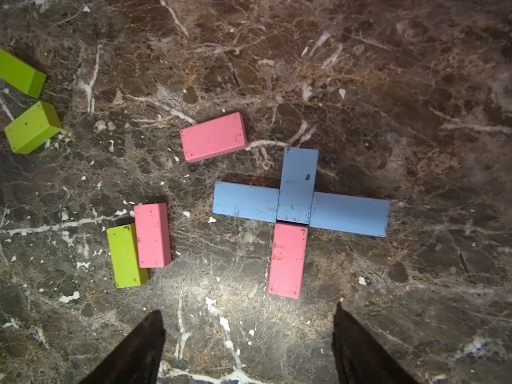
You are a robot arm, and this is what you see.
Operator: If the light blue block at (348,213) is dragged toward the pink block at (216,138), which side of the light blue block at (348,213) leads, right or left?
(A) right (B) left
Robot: B
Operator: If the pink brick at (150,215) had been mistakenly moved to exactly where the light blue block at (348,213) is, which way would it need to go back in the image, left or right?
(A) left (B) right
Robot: A
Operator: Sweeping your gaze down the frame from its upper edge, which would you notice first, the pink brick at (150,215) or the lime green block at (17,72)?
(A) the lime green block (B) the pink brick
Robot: A
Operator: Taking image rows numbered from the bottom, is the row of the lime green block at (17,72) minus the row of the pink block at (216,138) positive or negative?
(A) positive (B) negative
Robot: A
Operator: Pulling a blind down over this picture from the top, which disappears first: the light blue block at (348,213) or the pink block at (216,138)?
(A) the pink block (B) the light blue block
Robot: A
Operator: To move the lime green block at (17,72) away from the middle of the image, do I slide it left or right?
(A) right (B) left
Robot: B
